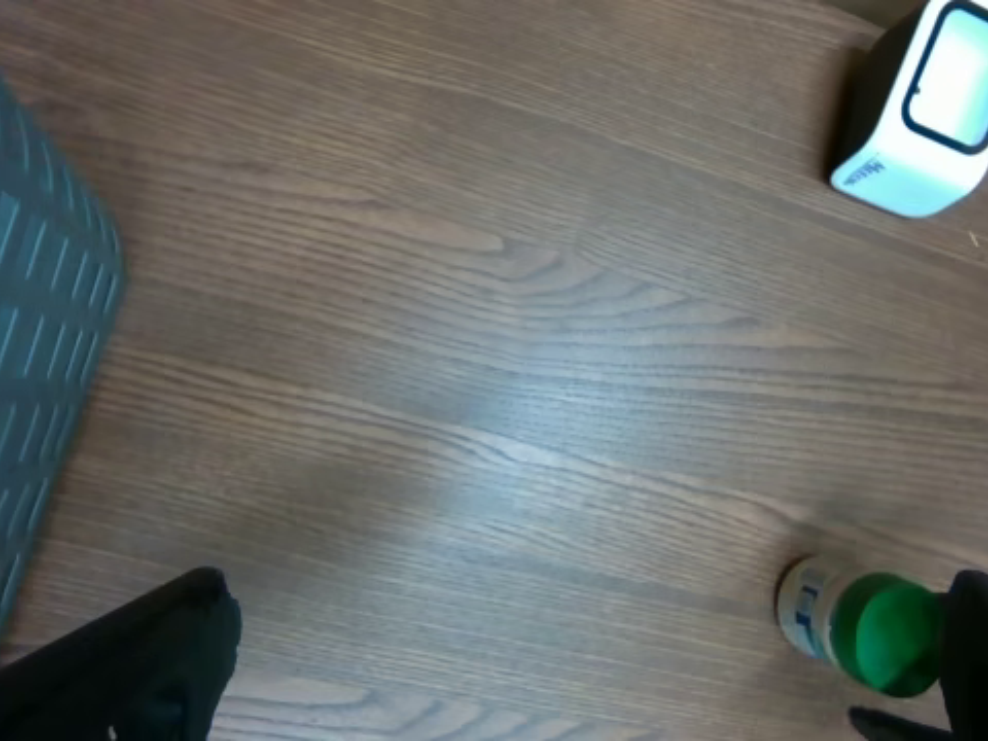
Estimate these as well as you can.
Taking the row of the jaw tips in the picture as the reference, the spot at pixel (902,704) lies below it.
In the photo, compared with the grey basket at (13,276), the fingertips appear lower.
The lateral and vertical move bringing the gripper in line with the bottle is 16cm right and 21cm down.
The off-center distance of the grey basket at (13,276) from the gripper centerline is 20cm left.
